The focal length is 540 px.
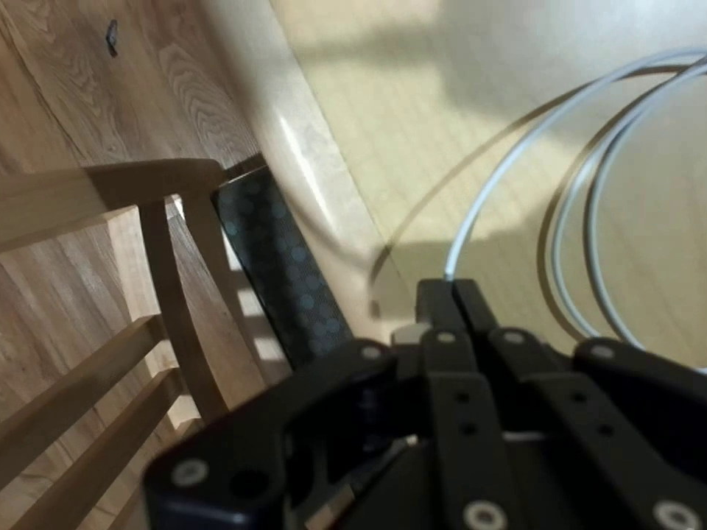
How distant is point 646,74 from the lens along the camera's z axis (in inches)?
7.81

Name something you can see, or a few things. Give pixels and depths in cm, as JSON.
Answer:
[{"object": "charger", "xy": [591, 228], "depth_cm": 20.5}]

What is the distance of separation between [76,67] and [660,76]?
93.5 centimetres

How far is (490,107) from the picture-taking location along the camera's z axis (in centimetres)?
19.6

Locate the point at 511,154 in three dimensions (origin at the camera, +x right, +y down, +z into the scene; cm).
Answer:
(5.8, -4.1, 19.8)

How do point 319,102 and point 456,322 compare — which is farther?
point 319,102

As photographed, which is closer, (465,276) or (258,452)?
(258,452)

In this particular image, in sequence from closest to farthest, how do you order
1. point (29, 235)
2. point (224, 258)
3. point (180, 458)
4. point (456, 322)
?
point (180, 458)
point (456, 322)
point (29, 235)
point (224, 258)

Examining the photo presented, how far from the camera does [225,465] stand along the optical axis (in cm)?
8.7

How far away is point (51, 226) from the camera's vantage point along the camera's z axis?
0.958ft

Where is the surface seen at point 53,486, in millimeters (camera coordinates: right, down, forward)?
(-163, 121, 293)

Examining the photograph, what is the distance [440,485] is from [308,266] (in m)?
0.451

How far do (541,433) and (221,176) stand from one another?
52.1 centimetres

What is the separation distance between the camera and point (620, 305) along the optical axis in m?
0.213

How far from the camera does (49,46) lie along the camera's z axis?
0.885 meters

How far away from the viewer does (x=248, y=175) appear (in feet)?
1.709

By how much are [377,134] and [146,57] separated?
0.842 m

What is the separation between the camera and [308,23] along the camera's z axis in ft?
0.612
